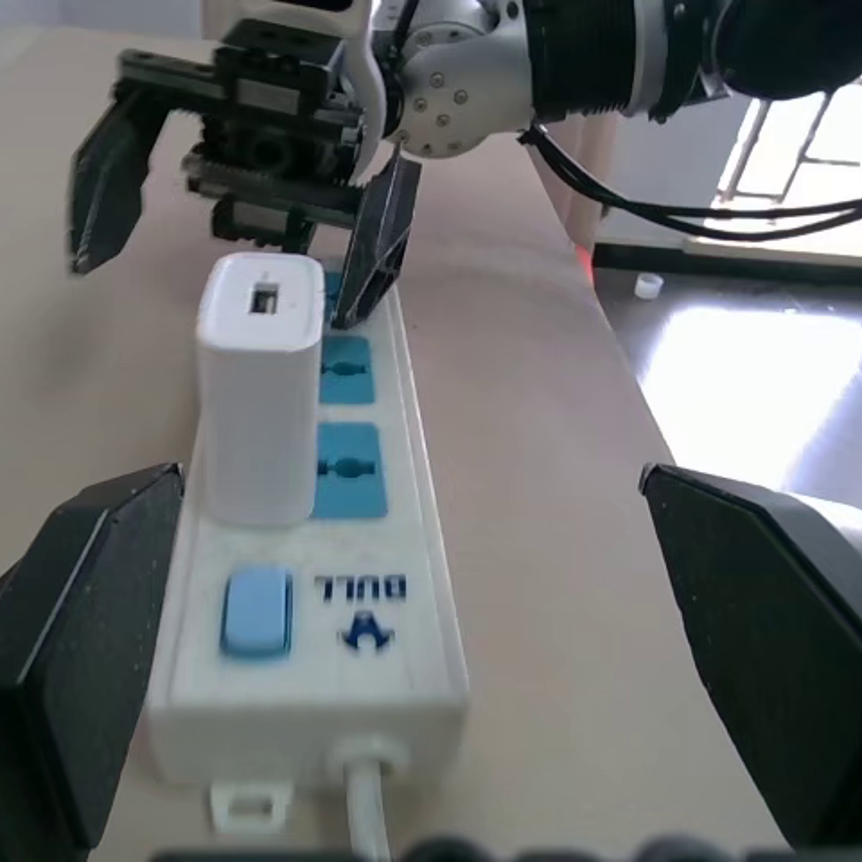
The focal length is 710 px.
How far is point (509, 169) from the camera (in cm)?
41.5
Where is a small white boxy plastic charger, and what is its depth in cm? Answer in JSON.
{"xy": [261, 387], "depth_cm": 13.3}
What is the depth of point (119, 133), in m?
0.212
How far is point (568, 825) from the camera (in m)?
0.149
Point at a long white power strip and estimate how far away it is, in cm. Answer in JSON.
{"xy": [338, 595], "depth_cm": 14.2}
